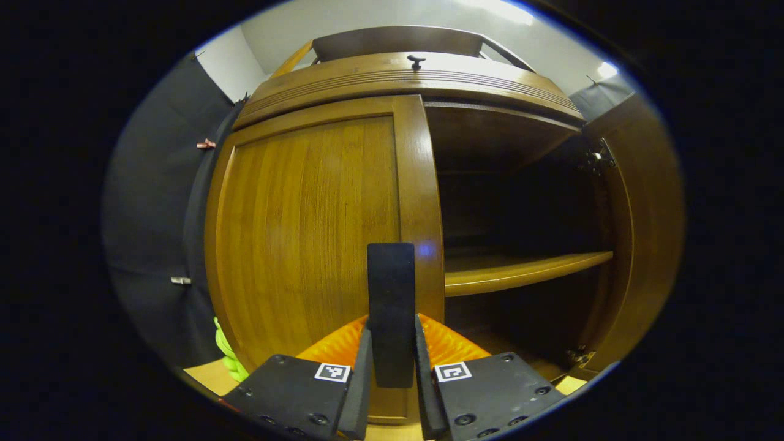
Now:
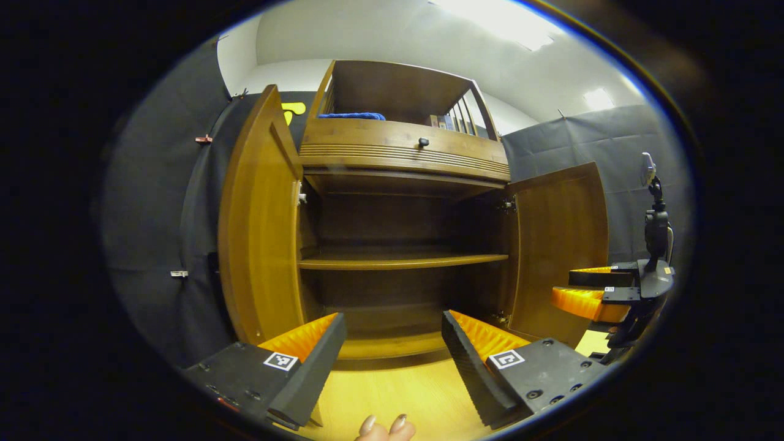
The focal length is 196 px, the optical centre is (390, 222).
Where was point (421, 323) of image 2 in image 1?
hidden
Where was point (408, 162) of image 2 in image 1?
[397, 83]
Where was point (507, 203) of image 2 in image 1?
[595, 155]
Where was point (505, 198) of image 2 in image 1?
[588, 149]
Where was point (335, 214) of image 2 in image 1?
hidden
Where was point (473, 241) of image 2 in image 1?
[546, 234]
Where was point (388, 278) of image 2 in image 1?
hidden
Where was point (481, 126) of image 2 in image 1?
hidden
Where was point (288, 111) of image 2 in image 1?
hidden
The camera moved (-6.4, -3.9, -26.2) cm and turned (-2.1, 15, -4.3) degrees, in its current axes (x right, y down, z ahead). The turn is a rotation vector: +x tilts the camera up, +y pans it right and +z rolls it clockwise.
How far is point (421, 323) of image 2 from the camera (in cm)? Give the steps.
Same point in image 1: hidden, so can't triangulate
Estimated depth: about 64.6 cm
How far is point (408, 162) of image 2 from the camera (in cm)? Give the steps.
Same point in image 1: (397, 83)
Lens distortion: too large to triangulate
Estimated depth: about 43.3 cm
